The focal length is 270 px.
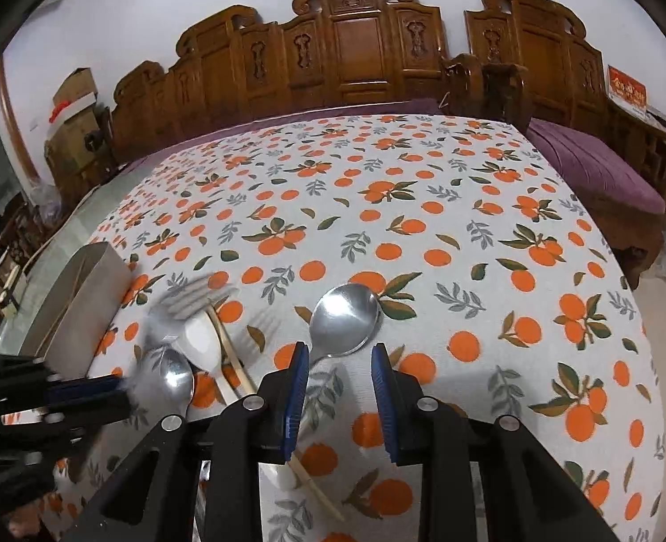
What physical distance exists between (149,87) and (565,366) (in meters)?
2.009

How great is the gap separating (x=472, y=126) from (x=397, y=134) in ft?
0.507

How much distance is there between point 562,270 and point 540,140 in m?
0.621

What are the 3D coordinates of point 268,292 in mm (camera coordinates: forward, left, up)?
(207, 50, -17)

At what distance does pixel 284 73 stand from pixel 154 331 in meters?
1.221

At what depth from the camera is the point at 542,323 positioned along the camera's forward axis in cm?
14.4

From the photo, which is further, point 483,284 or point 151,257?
point 151,257

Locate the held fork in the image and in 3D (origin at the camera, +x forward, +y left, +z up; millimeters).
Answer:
(195, 299), at (216, 120, -24)

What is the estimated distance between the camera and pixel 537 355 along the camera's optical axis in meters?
0.131

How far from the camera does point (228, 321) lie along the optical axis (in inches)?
7.66

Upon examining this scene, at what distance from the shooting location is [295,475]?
0.113m

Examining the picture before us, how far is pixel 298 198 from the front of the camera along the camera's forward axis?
0.963 ft

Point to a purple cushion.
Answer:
(594, 171)

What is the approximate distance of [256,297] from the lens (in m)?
0.206

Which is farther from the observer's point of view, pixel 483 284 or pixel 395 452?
pixel 483 284

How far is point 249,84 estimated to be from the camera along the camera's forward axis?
40.69 inches

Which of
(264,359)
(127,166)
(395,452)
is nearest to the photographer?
(395,452)

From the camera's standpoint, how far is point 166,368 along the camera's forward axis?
167mm

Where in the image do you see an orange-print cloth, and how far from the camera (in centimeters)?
(430, 215), 23.7 centimeters

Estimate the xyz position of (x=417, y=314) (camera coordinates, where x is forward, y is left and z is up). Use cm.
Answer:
(17.1, -5.5, -2.8)
